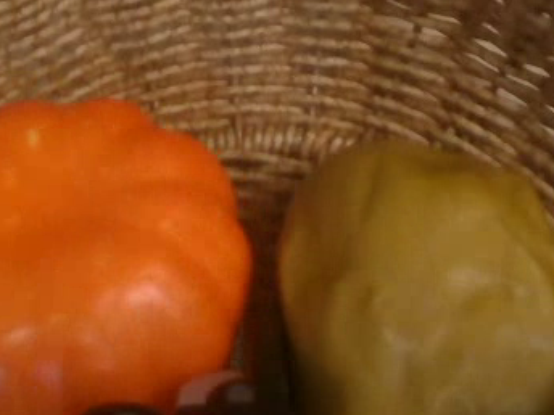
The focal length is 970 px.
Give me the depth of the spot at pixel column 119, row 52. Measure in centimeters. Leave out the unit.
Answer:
22.4
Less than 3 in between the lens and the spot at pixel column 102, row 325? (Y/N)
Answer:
N
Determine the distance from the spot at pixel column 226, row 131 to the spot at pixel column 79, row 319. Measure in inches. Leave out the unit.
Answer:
3.6
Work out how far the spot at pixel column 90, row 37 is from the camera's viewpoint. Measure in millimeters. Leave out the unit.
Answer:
221
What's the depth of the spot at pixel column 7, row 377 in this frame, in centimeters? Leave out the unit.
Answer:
15.2
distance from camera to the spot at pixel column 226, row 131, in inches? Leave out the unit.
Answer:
9.3
